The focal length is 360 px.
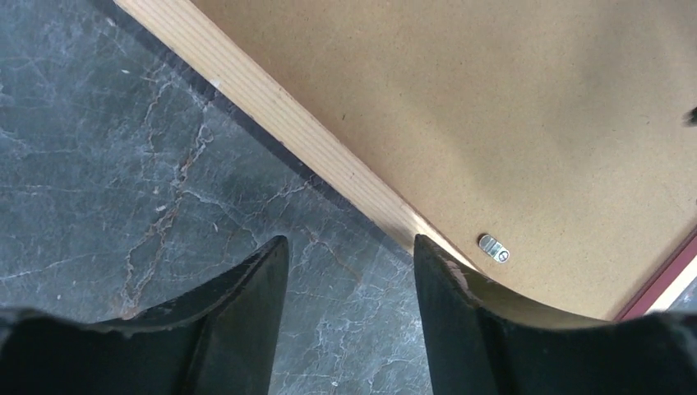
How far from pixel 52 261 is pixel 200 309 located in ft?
0.33

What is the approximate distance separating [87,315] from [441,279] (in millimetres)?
141

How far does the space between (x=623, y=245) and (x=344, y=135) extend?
0.19m

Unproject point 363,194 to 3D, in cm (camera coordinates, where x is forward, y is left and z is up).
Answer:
(14.1, -0.4, 0.2)

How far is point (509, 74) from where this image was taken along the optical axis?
157 mm

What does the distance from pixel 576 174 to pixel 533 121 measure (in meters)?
0.04

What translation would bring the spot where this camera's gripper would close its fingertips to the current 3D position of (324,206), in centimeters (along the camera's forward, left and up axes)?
(1.0, 1.1, 1.5)

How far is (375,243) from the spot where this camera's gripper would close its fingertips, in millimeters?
26

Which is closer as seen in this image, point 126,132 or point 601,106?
point 126,132

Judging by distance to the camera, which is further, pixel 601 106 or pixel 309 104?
pixel 601 106

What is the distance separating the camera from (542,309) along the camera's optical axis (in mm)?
76

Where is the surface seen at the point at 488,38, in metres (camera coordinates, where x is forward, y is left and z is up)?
(0.150, -0.057, 0.068)

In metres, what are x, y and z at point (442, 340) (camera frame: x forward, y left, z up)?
(0.101, -0.025, -0.040)

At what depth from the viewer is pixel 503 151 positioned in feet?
0.55

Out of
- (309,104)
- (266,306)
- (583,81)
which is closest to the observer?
(266,306)

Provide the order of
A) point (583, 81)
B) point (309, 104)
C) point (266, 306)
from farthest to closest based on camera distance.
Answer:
point (583, 81) > point (309, 104) > point (266, 306)

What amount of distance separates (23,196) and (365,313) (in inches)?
5.81

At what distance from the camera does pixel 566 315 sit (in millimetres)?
70

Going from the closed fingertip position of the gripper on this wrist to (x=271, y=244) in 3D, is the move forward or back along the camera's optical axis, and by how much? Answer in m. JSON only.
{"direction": "back", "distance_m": 0.018}

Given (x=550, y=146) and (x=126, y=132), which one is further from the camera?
(x=550, y=146)

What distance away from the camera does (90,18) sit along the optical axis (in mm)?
117

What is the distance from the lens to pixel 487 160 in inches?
6.54

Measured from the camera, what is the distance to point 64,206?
129 millimetres

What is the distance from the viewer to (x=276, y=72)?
0.13 metres

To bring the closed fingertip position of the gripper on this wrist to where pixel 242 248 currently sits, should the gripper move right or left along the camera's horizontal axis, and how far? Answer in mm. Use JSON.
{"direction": "left", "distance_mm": 46}

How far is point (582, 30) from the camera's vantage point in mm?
166

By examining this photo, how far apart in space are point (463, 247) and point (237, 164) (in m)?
0.11
